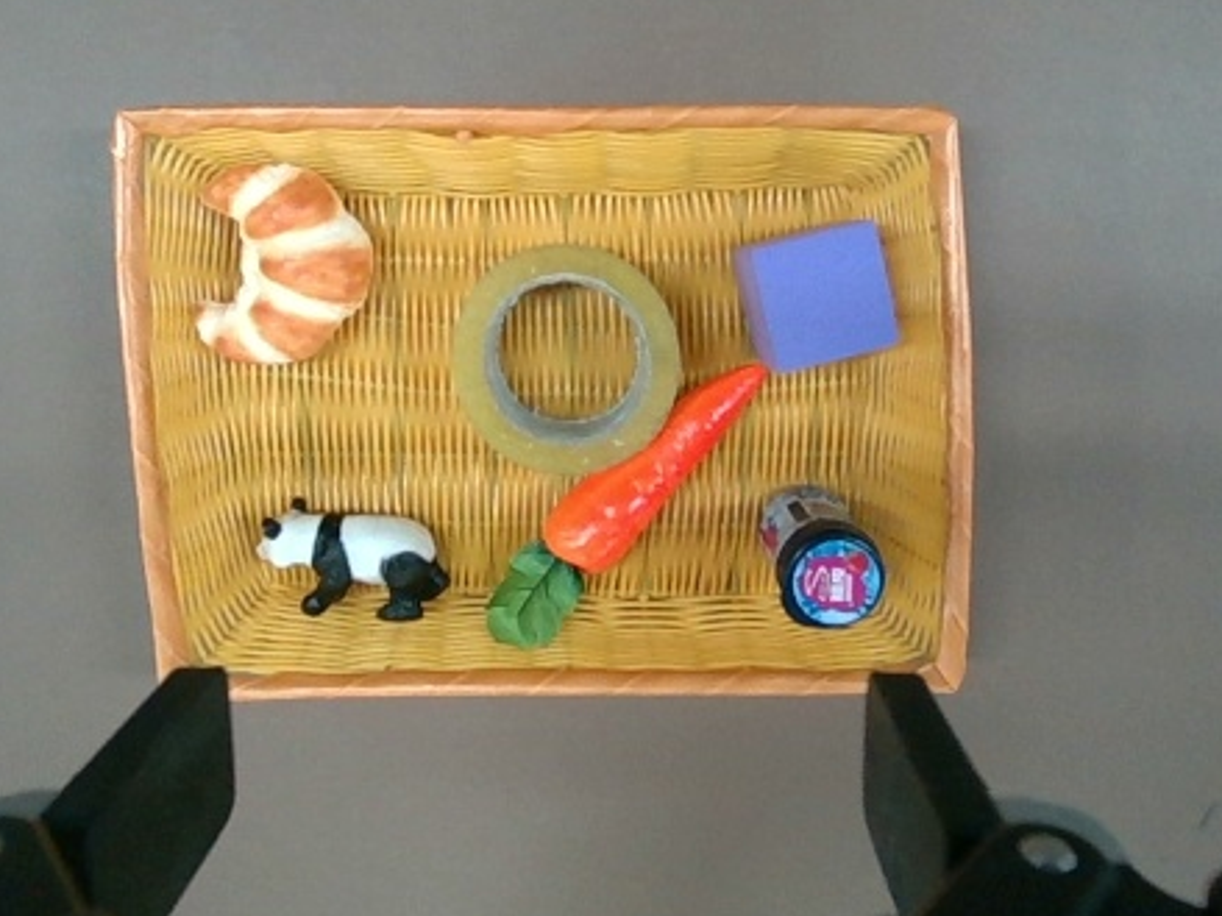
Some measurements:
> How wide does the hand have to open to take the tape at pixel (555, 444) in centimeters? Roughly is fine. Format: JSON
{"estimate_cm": 11}
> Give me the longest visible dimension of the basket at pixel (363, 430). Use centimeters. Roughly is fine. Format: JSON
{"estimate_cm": 40}
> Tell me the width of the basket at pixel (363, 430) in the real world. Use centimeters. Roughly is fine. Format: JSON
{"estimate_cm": 28}
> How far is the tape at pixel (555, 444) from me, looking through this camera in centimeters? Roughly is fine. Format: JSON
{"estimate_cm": 53}
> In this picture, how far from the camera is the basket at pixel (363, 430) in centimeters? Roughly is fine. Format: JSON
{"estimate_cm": 57}
